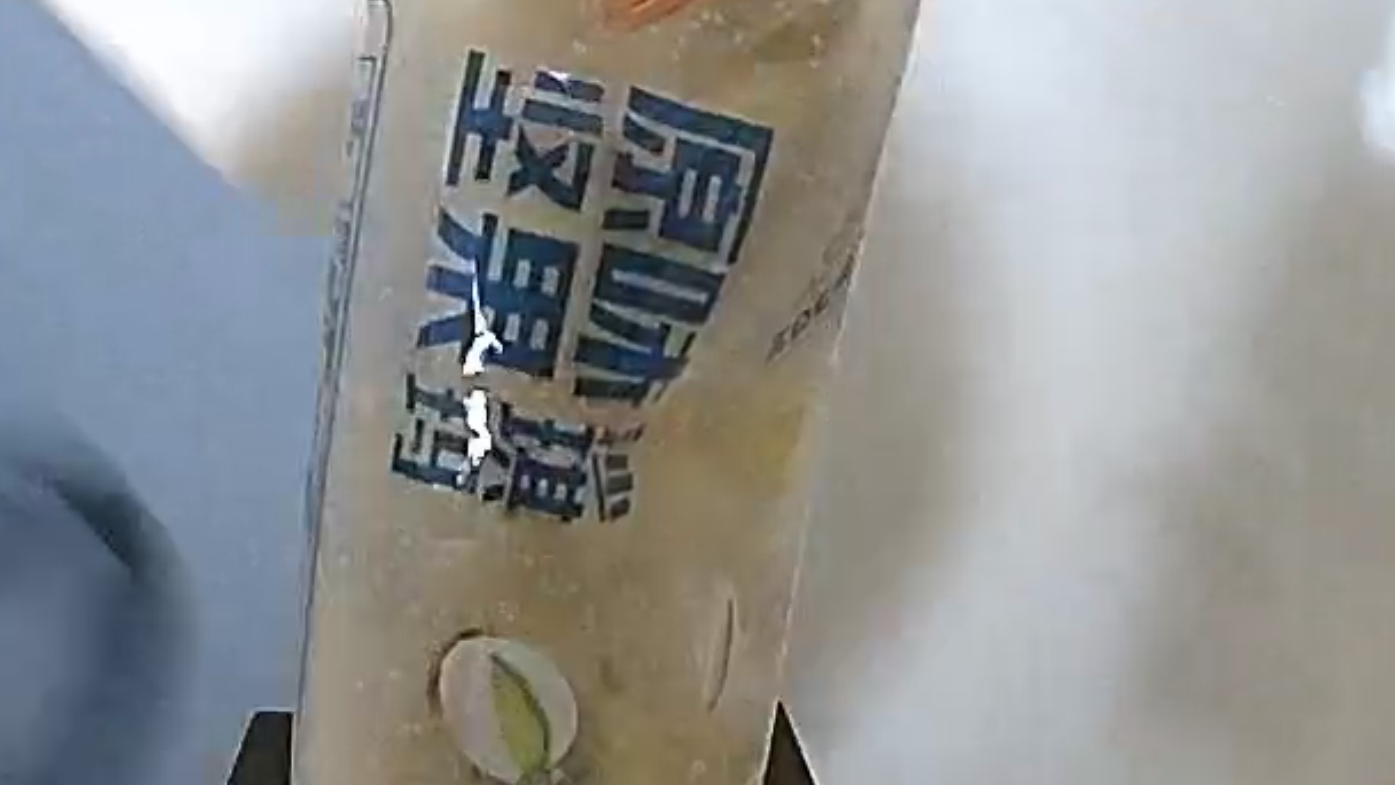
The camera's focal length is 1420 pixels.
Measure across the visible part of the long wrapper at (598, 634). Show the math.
Physical size ≈ 2.9 cm
Opposite edges: (316, 587), (782, 665)
Apparent size = sqrt((782 - 316)^2 + (665 - 587)^2) = 472 px
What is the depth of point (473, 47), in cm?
7.5
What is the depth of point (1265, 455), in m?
0.302
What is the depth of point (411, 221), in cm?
7.8
